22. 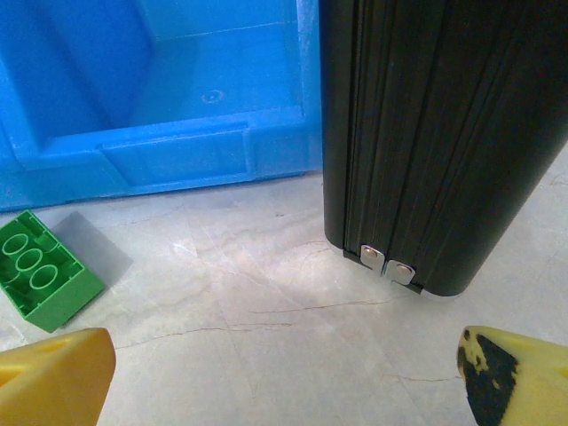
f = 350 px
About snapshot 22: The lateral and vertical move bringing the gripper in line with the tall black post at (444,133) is 40 mm right and 52 mm up.
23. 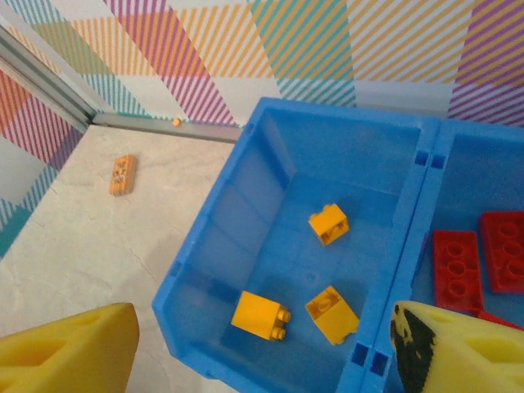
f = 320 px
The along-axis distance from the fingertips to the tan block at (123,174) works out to 358 mm.
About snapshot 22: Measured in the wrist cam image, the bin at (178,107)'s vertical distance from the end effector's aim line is 27 mm up.
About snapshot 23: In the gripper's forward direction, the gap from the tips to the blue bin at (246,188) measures 204 mm.
